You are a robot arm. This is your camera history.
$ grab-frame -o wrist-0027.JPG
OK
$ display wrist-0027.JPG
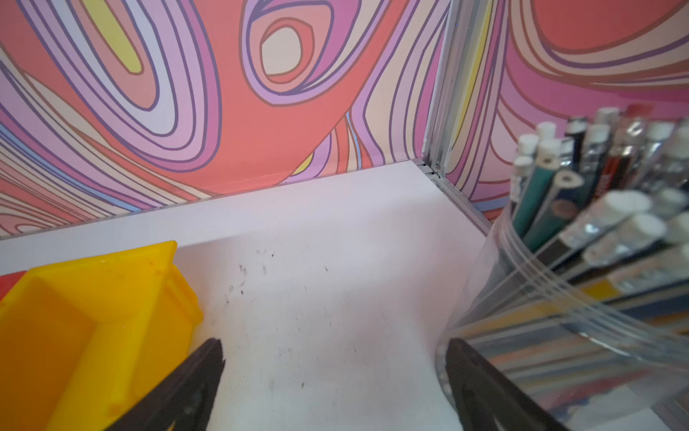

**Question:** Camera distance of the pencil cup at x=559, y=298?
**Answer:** 9.3 cm

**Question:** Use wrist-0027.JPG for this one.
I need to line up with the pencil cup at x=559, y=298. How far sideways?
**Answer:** 8.7 cm to the right

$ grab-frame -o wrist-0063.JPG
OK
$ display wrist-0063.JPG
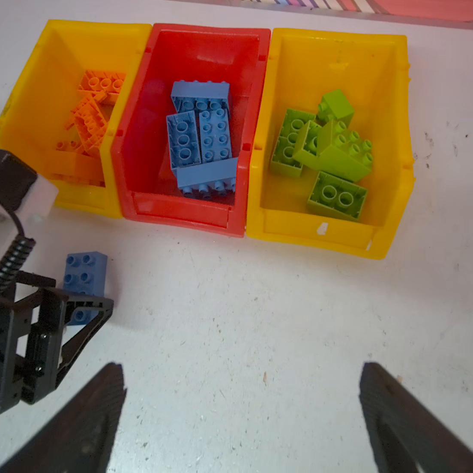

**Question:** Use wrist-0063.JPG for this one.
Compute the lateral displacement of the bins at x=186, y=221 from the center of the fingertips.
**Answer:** 5.4 cm to the left

